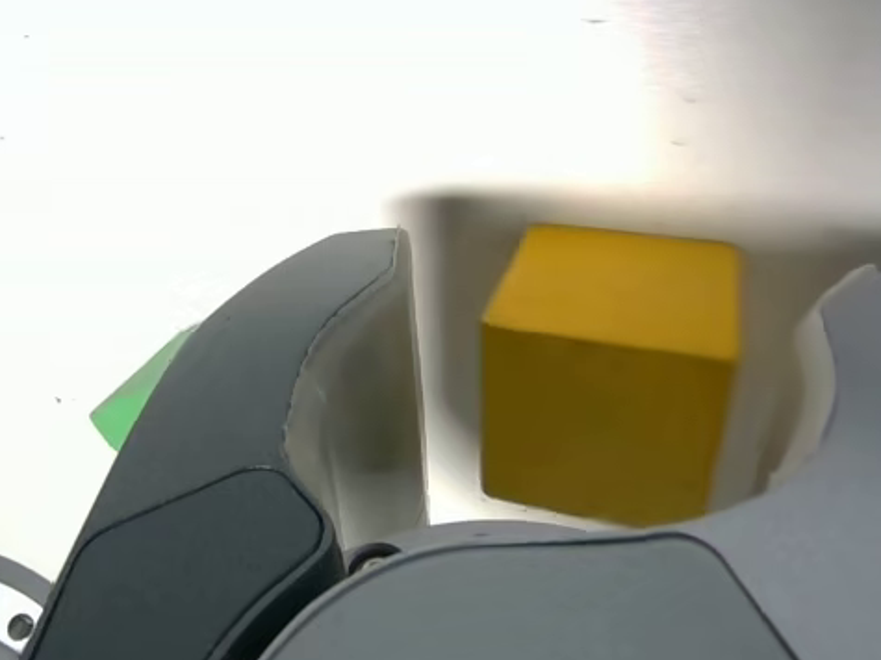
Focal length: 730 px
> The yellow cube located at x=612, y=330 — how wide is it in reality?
About 3.6 cm.
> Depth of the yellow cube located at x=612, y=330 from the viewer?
I'd estimate 10.9 cm.
